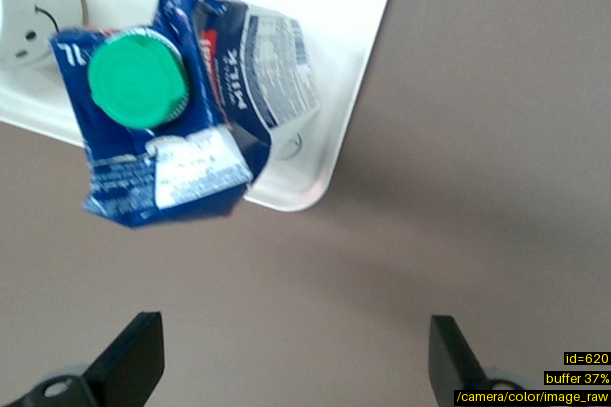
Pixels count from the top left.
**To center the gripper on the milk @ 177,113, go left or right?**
Relative to my fingers, the milk @ 177,113 is on my left.

